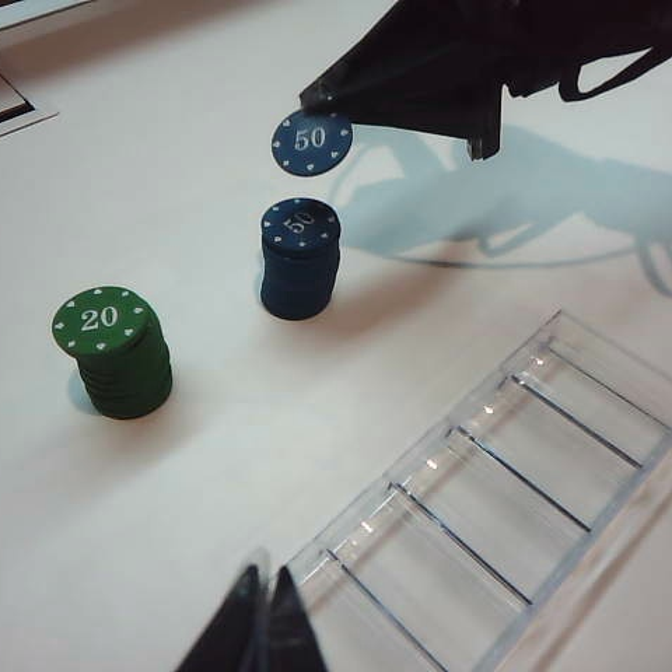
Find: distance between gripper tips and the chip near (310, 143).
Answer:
Approx. 9.1 in
